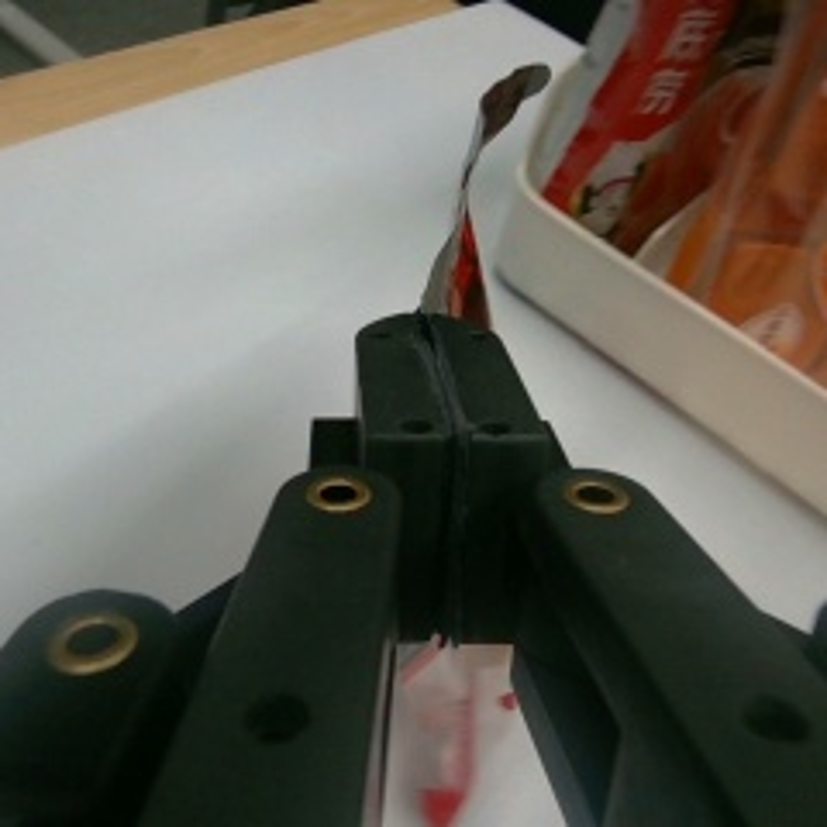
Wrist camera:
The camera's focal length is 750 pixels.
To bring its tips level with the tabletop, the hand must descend 12.8 centimeters.
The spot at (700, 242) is 6.6 centimeters above the tabletop.
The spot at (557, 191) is 5.6 centimeters above the tabletop.
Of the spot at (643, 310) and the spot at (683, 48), the spot at (683, 48) is higher.
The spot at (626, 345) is 1.7 centimeters above the tabletop.
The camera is 20.4 centimeters above the tabletop.
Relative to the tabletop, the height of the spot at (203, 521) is 0.0 centimeters.
